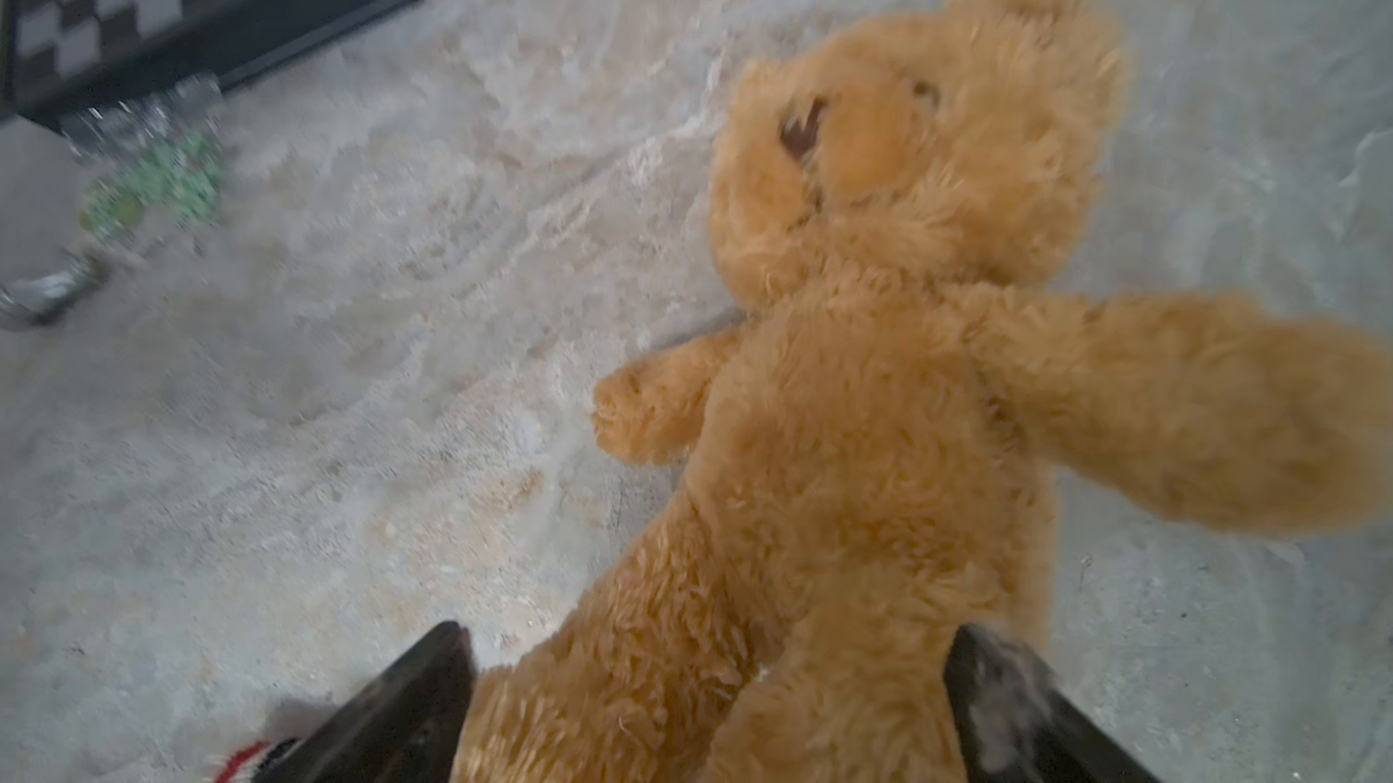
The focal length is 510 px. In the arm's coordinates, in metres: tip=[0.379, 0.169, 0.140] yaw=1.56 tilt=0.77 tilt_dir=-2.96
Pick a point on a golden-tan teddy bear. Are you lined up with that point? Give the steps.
Golden-tan teddy bear: pixel (872, 424)
Going straight down, the gripper lands at: (722, 615)
Error right in the picture: about 0.040 m
Error up in the picture: about 0.042 m
Picture right, in the arm's axes = (cos(yaw), sin(yaw)) = (cos(1.56), sin(1.56)) = (0.011, 1.000)
Picture up, in the arm's axes = (-sin(yaw), cos(yaw)) = (-1.000, 0.011)
Move = error right * picture right + error up * picture up = 0.040 * (0.011, 1.000) + 0.042 * (-1.000, 0.011) = (-0.042, 0.040) m
Target = tip + move = (0.379, 0.169) + (-0.042, 0.040) = (0.337, 0.209) m
Length of the move = sqrt((-0.042)^2 + 0.040^2) = 0.058 m
Lined up (within 0.02 m)? 0.058 >= 0.02, so no
